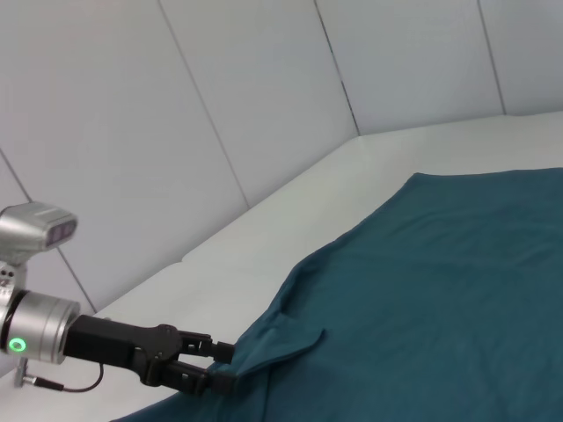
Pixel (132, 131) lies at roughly 1.005 metres from the camera.
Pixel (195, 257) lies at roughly 1.028 metres from the camera.
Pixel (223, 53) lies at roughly 1.124 metres from the camera.
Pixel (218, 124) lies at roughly 1.128 metres from the camera.
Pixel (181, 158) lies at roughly 1.074 metres from the camera.
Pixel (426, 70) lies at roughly 1.156 metres from the camera.
